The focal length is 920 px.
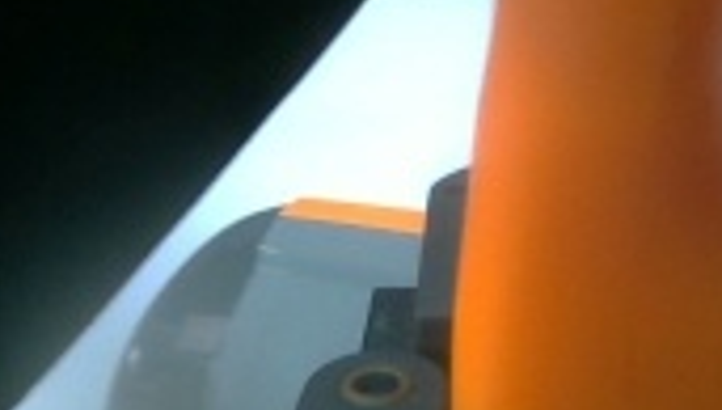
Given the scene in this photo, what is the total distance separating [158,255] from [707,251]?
0.44m

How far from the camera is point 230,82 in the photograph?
104.1 cm

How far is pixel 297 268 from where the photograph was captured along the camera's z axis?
0.40 meters

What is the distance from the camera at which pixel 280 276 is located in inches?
15.93

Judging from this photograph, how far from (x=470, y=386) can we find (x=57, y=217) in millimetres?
938

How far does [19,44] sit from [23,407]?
56.2 cm

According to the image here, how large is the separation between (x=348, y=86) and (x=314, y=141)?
43 millimetres

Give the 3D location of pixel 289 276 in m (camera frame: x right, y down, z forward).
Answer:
(-0.029, 0.030, 0.401)

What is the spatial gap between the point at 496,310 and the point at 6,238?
0.94m

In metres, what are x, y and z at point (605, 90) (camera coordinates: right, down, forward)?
(0.018, -0.008, 0.066)

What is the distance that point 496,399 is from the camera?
0.227 feet

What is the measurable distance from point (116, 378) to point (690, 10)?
13.09 inches

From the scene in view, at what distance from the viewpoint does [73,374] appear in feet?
1.47

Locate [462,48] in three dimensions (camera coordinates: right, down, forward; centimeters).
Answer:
(5.3, -7.9, 46.2)

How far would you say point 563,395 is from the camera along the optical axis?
2.65 inches

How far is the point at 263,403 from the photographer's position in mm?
357

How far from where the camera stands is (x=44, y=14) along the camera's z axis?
937mm

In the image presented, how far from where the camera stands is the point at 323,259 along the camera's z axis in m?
0.40
